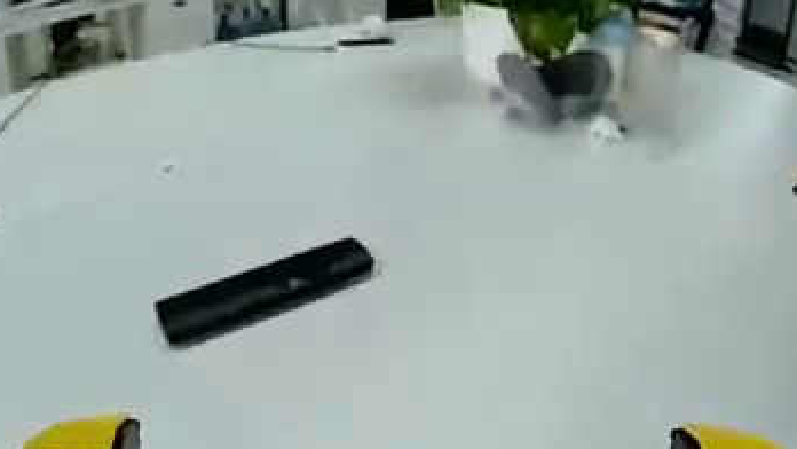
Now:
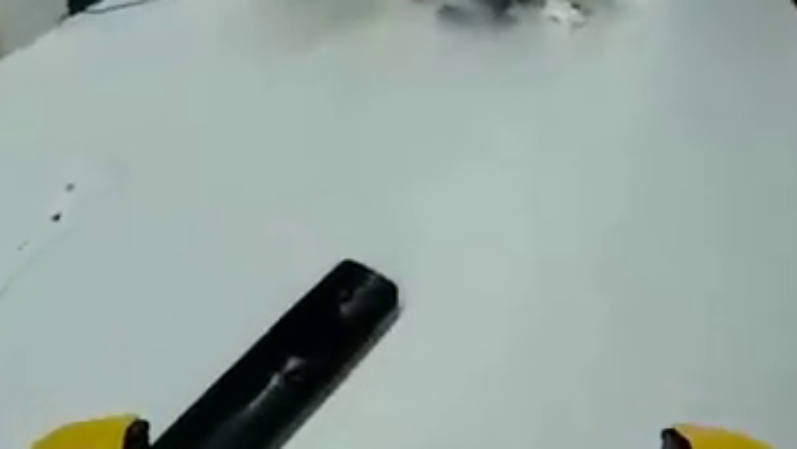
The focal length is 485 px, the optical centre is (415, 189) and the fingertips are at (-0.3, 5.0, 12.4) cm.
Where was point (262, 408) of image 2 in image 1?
[264, 297]
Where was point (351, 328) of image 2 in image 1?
[333, 277]
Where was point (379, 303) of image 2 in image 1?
[358, 269]
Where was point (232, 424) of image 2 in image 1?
[240, 300]
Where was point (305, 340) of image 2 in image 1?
[303, 271]
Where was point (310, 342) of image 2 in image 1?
[306, 273]
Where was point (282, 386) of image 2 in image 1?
[282, 290]
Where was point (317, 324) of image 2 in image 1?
[314, 266]
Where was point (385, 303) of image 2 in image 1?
[362, 269]
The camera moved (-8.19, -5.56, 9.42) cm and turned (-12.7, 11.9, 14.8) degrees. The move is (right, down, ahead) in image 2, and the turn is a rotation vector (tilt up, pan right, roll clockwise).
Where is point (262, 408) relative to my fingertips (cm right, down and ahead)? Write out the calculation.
Same point in image 1: (264, 297)
Lens distortion: too large to triangulate
Depth by eye ≈ 18.5 cm
Right of the camera ≈ -6.6 cm
Down from the camera ≈ 9.4 cm
Offset = (right, down, depth) - fingertips = (-6.6, 9.4, 18.5) - (-0.3, 5.0, 12.4) = (-6.3, 4.4, 6.1) cm
Is that point where the fingertips would close? no
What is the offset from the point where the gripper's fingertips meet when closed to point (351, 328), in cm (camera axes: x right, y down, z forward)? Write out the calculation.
Same point in image 1: (333, 277)
Lens distortion: small
Without the rotation = (333, 277) rotated by (12.7, -11.9, -14.8) degrees = (240, 203)
Parallax in y = 203 - 328 = -125 px
Pixels from centre = 203 - 189 = 14 px
Depth = (focal length * move down - pixels from centre * move ahead) / parallax = (485 * (-5.56) - 14 * 9.42) / (-125) = (-2696.6 - 131.88) / (-125) = -2828.48 / (-125) = 22.6 cm
Right of the camera ≈ -3.1 cm
Down from the camera ≈ 6.7 cm
Offset = (right, down, depth) - fingertips = (-3.1, 6.7, 22.6) - (-0.3, 5.0, 12.4) = (-2.8, 1.7, 10.2) cm
Is that point where the fingertips would close? no
